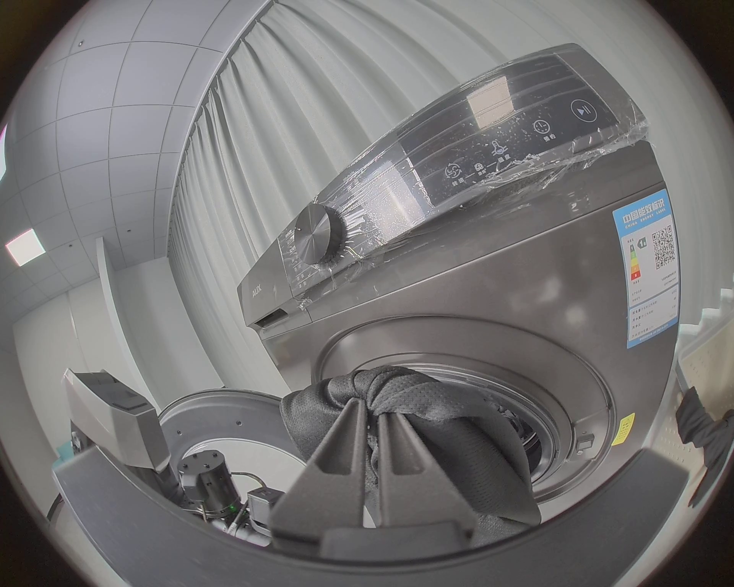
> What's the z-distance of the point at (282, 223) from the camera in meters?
It's roughly 0.954 m from the lens.
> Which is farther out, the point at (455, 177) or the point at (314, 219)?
The point at (314, 219) is further away.
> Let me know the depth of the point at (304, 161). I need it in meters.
It's 0.794 m away.
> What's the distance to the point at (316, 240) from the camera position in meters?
The depth is 0.180 m.
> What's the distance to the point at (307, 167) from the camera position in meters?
It's about 0.796 m away.
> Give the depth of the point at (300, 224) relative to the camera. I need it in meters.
It's roughly 0.193 m from the lens.
